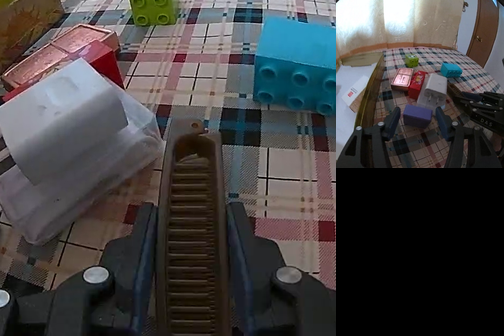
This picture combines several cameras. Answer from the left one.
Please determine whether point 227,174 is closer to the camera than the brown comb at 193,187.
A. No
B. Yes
A
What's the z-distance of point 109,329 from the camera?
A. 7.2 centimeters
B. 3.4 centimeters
A
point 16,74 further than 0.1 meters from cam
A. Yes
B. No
A
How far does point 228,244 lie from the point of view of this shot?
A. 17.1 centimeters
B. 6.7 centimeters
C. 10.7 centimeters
C
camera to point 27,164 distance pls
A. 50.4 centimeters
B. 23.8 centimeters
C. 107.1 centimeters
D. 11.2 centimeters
D
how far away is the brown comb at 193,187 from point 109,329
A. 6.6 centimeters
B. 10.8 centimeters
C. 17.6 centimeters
A
